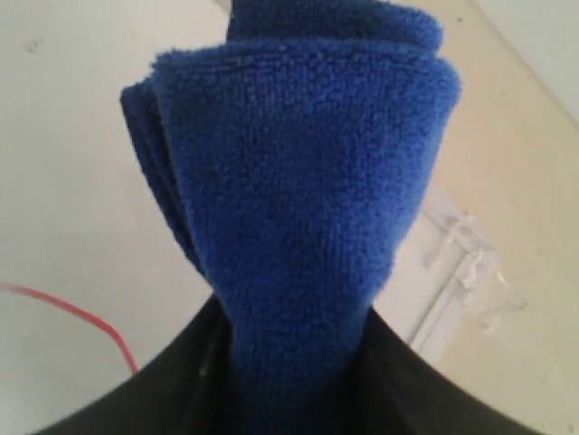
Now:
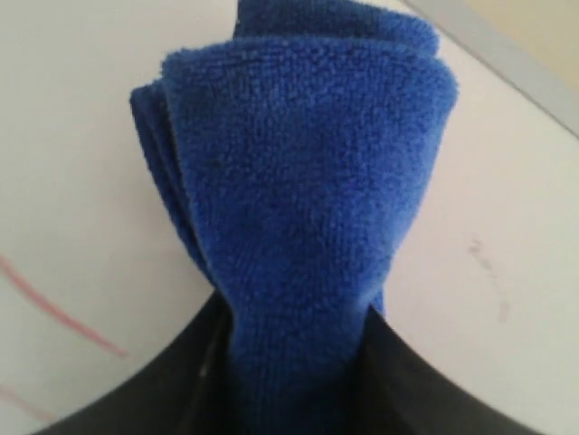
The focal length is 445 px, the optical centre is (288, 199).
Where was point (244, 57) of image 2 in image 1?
moved
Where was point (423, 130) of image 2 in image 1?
moved
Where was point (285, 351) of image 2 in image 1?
moved
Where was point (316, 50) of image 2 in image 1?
moved
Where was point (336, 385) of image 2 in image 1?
on the gripper
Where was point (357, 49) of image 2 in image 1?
moved
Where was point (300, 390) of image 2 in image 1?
moved
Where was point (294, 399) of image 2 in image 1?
moved
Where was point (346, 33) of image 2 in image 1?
moved
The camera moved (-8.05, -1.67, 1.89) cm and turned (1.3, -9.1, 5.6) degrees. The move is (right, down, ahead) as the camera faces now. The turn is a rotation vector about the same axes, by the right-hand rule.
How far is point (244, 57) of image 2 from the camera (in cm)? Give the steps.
Match in image 1: it moved, so can't triangulate
Estimated depth ≈ 7.3 cm
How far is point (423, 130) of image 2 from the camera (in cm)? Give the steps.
Match in image 1: it moved, so can't triangulate
Estimated depth ≈ 8.1 cm
